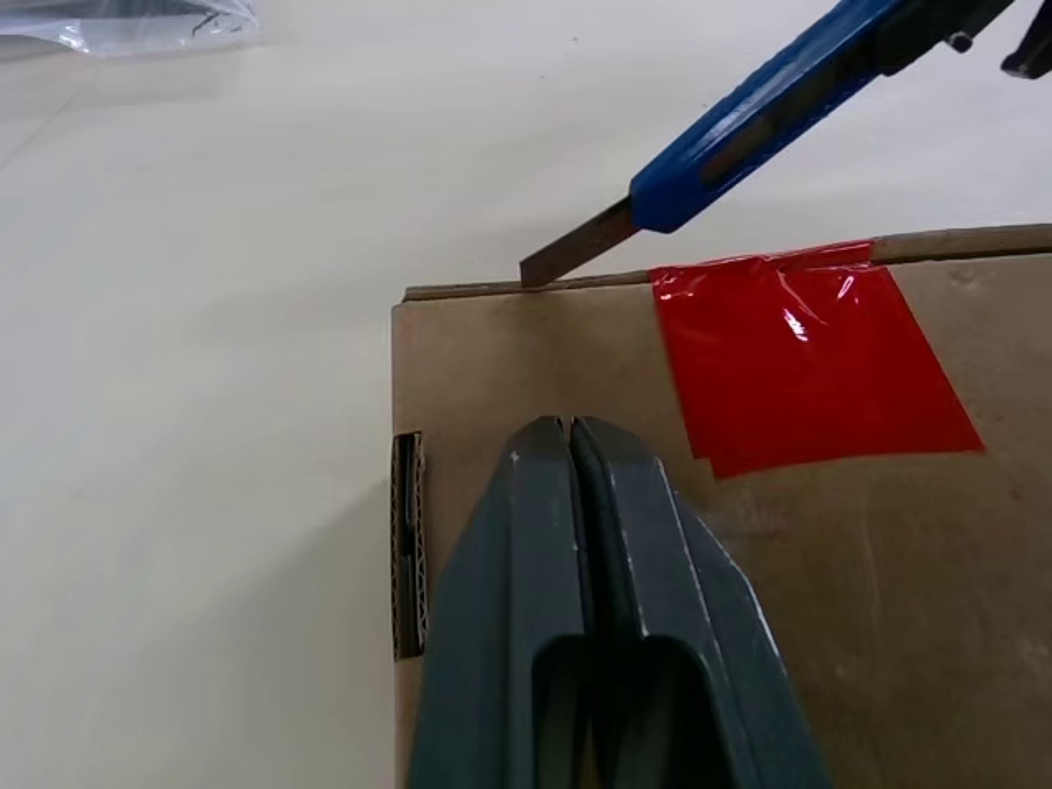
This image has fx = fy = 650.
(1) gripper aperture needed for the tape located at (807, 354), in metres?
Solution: 0.046 m
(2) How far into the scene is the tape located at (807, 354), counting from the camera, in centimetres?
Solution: 11.6 cm
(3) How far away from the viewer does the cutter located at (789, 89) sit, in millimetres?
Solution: 100 mm
